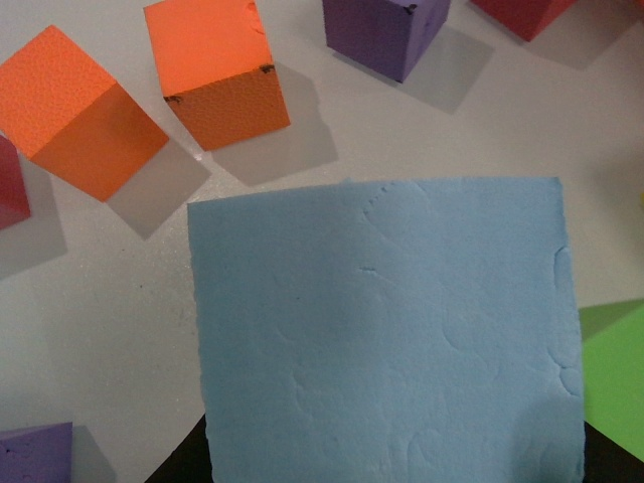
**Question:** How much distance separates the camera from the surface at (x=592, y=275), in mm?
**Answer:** around 224 millimetres

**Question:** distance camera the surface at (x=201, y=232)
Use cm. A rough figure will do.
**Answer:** around 6 centimetres

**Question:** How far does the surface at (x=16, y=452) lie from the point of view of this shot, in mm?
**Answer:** around 183 millimetres

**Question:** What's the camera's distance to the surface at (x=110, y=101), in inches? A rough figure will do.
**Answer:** around 8 inches

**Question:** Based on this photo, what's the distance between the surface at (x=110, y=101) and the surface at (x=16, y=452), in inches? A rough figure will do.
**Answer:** around 7 inches

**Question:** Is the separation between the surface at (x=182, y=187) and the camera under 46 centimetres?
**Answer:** yes

